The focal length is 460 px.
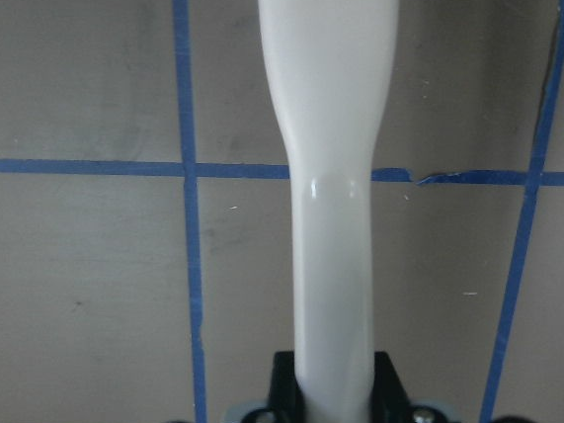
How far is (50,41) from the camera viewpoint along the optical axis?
0.304m

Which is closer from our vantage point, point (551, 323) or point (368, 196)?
point (368, 196)

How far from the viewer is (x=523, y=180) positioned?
12.12 inches

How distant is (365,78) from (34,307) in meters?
0.350

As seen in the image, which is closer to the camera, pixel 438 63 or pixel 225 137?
pixel 438 63

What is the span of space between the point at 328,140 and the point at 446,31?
203 mm

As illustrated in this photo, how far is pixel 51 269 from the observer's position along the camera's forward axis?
35.9 cm

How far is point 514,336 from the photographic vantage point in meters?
0.348

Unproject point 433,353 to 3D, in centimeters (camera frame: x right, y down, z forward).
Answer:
(12.0, 11.3, 35.8)

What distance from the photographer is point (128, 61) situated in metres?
0.304

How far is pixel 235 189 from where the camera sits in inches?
12.86

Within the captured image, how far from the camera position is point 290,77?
5.00 inches

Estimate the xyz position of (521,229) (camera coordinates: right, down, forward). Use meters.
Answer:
(0.171, 0.013, 0.320)

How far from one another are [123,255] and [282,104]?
0.258 m

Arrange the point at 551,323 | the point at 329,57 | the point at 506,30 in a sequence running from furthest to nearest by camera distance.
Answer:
the point at 551,323 → the point at 506,30 → the point at 329,57

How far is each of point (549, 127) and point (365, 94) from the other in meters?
0.229

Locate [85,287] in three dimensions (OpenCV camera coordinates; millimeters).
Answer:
(-153, 59, 362)

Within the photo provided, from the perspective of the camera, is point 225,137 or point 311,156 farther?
point 225,137

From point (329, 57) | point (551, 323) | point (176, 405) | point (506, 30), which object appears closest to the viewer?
point (329, 57)

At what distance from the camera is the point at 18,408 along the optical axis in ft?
1.336

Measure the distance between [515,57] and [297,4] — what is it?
219mm

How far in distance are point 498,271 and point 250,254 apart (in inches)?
7.25

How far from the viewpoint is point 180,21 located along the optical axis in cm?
29.4
